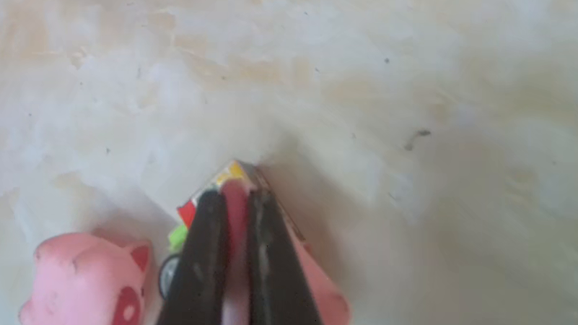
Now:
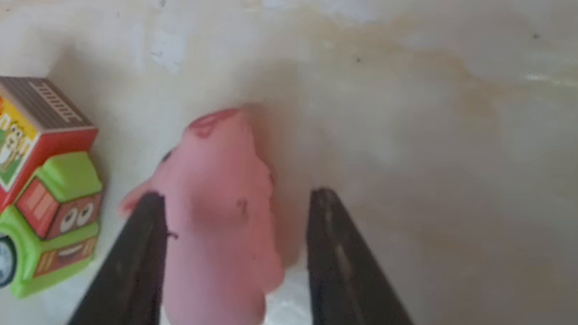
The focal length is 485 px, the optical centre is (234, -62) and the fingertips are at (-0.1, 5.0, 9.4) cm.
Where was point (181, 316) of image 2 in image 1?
out of view
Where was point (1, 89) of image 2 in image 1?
[246, 180]
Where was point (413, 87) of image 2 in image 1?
out of view
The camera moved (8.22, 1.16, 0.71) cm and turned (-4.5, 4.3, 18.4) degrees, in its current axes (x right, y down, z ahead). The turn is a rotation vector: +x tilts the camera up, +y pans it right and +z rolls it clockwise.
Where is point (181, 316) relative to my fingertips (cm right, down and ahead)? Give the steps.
In image 1: out of view, so can't triangulate
Depth by eye: about 10.8 cm
Right of the camera: about -1.2 cm
Down from the camera: about 7.9 cm
Offset = (right, down, depth) - fingertips = (-1.2, 7.9, 10.8) - (-0.1, 5.0, 9.4) = (-1.1, 2.9, 1.4) cm
Between the fingers? no
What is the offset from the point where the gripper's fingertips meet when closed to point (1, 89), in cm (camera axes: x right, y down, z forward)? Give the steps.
In image 1: (246, 180)
Lens distortion: small
With the camera's turn undone = (246, 180) rotated by (4.5, -4.3, -18.4) degrees = (277, 124)
Disparity in x = 277 - 1 = 276 px
Pixels from centre = 277 - 234 = 43 px
Depth = (focal length * move right - pixels from centre * move ahead) / disparity = (485 * 8.22 - 43 * 0.71) / 276 = (3986.7 - 30.53) / 276 = 3956.17 / 276 = 14.3 cm
Right of the camera: about -6.9 cm
Down from the camera: about 4.2 cm
Offset = (right, down, depth) - fingertips = (-6.9, 4.2, 14.3) - (-0.1, 5.0, 9.4) = (-6.8, -0.8, 4.9) cm
Between the fingers? no
